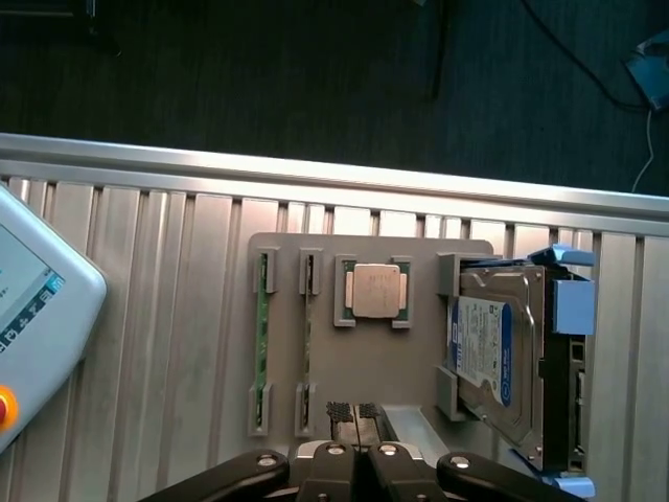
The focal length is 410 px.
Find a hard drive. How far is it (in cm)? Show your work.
Position in the image: (518, 370)
Edge pixels: (515, 263), (515, 449)
Size in pixels = 449 − 263 = 186 px
Physical size ≈ 10.2 cm
Distance = focal length × physical size ÷ size in pixels = 410 × 10.2 ÷ 186 = 22.5 cm
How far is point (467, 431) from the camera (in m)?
0.347
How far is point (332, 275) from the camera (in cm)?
34.6
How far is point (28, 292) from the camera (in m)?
0.308
